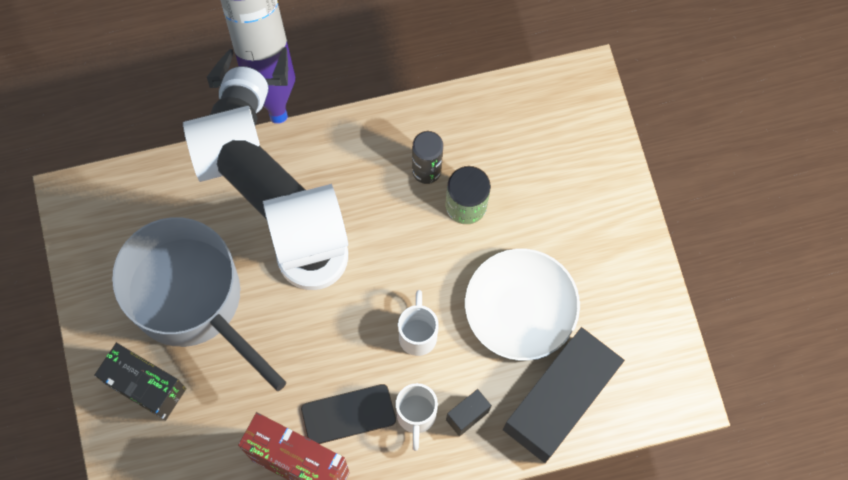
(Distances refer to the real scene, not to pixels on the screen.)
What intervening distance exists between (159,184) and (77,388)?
38.5 cm

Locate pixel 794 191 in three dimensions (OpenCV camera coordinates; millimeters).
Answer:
(841, -110, 3025)

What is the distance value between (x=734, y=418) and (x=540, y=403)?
86.0 centimetres

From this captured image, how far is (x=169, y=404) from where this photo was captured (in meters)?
2.212

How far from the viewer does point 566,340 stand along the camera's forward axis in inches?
88.65

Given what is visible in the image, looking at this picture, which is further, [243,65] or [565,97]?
[565,97]

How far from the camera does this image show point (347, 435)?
2.238m

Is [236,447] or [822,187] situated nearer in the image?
[236,447]

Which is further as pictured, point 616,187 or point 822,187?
point 822,187

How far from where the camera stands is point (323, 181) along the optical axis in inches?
93.43

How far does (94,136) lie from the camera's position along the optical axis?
9.968ft

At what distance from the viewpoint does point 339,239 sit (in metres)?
1.899

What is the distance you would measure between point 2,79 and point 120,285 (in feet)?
3.453

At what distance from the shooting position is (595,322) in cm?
230.8

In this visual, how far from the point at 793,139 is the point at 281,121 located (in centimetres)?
132.7

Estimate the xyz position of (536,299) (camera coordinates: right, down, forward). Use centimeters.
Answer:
(19.5, 10.3, 231.3)

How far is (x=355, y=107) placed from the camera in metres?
2.414

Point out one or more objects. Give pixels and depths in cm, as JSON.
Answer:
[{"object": "bottle", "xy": [260, 46], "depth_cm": 216.8}]
